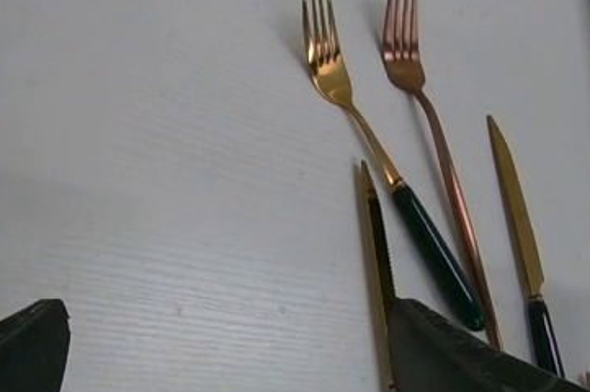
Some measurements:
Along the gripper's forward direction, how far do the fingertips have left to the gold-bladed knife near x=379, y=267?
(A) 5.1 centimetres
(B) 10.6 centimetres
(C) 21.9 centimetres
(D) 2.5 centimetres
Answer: B
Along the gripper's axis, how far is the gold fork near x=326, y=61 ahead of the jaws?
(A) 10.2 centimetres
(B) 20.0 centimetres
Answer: B
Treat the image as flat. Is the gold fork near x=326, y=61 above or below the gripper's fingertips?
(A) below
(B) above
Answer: B
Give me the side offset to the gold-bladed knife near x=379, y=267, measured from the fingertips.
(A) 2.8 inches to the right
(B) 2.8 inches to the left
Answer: A
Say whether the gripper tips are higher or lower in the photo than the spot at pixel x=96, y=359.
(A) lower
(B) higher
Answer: B
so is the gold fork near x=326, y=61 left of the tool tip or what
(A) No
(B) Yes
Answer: A
